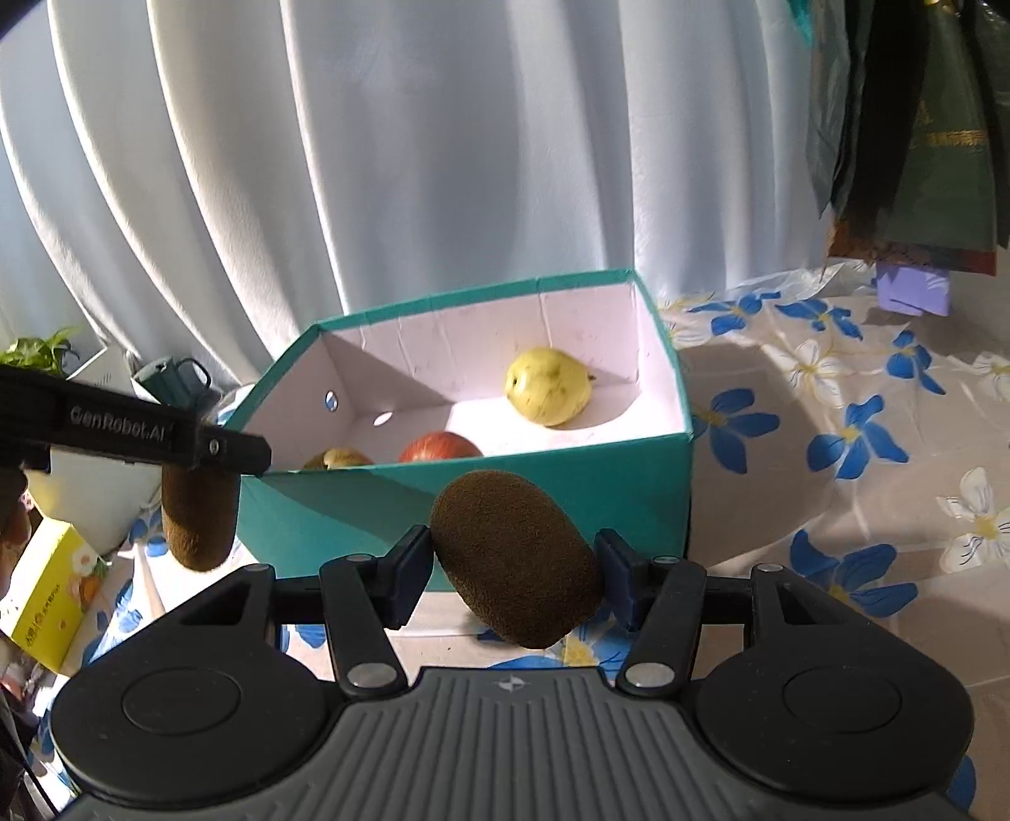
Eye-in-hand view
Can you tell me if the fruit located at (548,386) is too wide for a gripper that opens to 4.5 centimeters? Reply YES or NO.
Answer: YES
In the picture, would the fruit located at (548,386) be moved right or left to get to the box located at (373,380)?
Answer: left
